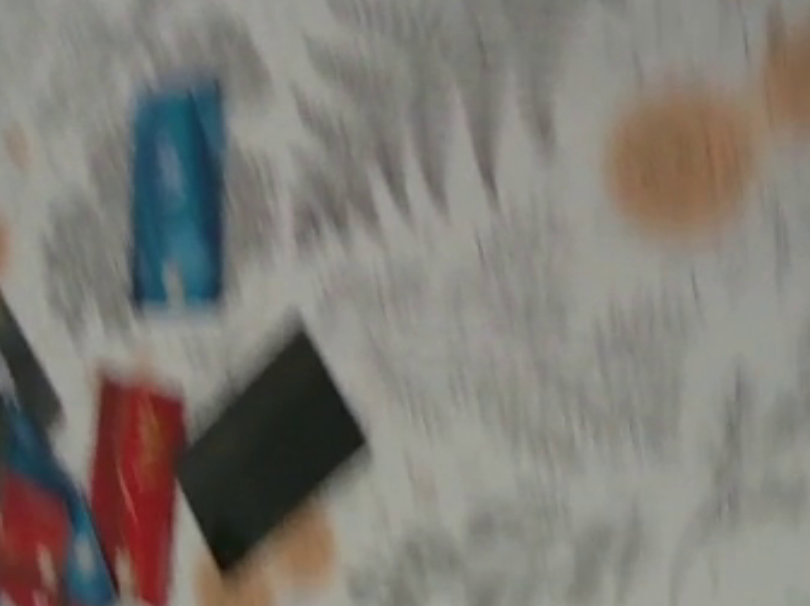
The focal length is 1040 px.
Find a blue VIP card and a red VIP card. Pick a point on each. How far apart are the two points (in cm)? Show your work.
Blue VIP card: at (181, 116), depth ~ 38.6 cm
Red VIP card: at (138, 441), depth ~ 39.3 cm
Gap across the image ~ 12.4 cm
Depth gap = 39.3 - 38.6 = 0.7 cm
Total distance = sqrt(gap across the image**2 + depth gap**2) = sqrt(12.4**2 + 0.7**2) = 12.4 cm
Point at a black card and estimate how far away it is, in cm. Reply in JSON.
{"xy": [280, 441], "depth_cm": 34.7}
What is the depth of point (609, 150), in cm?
27.8
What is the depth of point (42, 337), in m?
0.435
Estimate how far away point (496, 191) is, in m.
0.300
